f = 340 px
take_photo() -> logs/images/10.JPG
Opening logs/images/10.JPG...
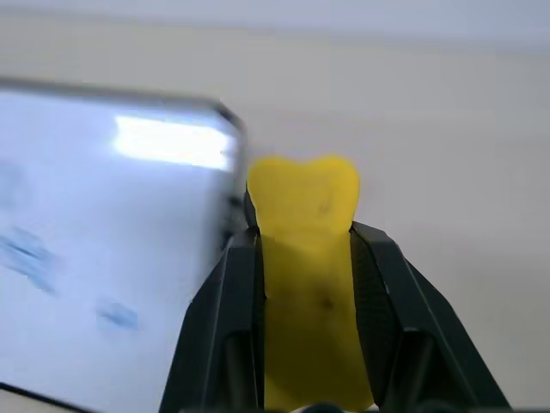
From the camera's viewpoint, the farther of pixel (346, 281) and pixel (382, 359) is pixel (346, 281).
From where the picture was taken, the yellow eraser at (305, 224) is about 9.5 cm away.
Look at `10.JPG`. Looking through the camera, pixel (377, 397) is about 7.3 cm away.
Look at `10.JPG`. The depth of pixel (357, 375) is 8.5 cm.
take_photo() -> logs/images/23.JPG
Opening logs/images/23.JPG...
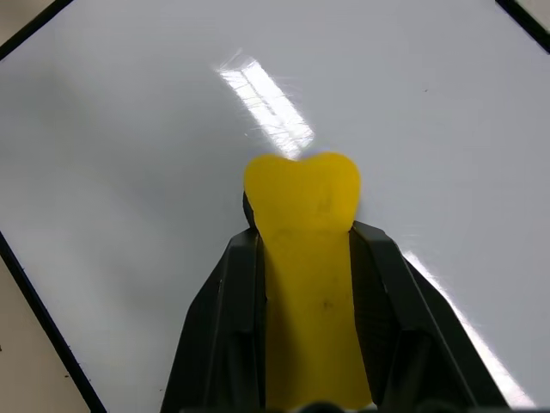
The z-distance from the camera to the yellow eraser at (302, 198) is 9.5 cm.
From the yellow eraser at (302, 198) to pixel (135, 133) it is 8.2 cm.
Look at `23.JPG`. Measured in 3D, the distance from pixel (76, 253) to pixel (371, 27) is 14.9 cm.
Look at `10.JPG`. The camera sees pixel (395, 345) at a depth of 6.5 cm.
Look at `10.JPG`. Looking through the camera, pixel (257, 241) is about 8.9 cm away.
